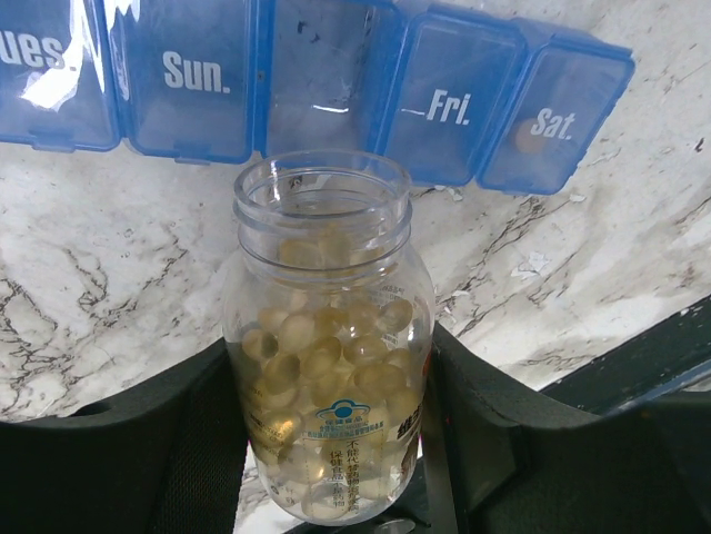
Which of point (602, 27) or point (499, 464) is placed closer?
point (499, 464)

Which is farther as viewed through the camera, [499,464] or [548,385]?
[548,385]

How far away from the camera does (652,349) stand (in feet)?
0.74

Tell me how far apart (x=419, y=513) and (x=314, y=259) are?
1.019 feet

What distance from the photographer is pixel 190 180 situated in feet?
0.41

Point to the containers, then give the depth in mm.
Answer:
(200, 78), 89 mm

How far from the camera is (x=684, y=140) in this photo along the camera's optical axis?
144 millimetres

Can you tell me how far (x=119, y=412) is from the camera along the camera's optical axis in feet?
0.23

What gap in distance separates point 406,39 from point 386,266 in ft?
0.15

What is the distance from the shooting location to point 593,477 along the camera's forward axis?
0.04 m

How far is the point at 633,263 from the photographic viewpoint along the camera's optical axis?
0.591ft

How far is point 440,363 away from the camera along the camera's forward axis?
0.10 meters

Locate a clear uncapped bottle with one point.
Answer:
[328, 367]

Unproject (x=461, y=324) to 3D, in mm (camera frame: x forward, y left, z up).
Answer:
(188, -44, -22)

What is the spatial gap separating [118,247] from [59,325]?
44mm

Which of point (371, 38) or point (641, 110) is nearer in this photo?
point (371, 38)

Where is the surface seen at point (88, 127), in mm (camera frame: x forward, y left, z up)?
(90, 57, 30)

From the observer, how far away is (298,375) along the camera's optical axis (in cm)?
8.9

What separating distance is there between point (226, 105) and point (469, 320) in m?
0.13
